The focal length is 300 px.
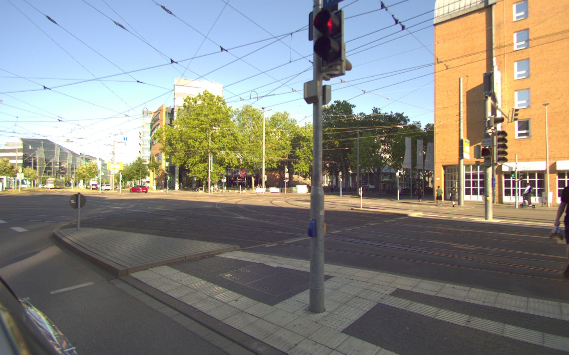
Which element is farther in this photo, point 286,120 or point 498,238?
point 286,120

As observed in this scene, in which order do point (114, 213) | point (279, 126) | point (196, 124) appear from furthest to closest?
1. point (279, 126)
2. point (196, 124)
3. point (114, 213)

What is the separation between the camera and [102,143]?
2913 centimetres

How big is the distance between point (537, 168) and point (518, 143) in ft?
8.80

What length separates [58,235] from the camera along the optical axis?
299 inches

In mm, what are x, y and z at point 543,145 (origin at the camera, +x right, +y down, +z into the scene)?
(23593, -2696, 26463)

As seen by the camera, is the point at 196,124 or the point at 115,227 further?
the point at 196,124

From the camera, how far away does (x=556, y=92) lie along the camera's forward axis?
26.0 m

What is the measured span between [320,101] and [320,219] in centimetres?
966

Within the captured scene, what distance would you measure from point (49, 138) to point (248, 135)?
44395 millimetres

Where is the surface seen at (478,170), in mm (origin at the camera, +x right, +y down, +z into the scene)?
(22463, -664, 33501)

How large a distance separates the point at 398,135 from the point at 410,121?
31.7ft

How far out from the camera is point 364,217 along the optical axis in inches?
536

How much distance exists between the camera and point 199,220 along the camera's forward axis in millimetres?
12089

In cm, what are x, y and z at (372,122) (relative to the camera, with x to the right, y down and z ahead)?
(1925, -1101, 6149)

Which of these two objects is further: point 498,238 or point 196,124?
point 196,124

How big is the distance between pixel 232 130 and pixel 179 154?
1135 cm

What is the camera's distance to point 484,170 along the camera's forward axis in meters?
29.6

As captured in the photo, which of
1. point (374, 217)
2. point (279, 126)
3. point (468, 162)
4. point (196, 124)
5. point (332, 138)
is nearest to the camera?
point (374, 217)

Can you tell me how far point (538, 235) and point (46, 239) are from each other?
13687mm

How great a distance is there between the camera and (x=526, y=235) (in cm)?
860

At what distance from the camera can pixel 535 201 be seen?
954 inches

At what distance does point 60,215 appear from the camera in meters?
13.5
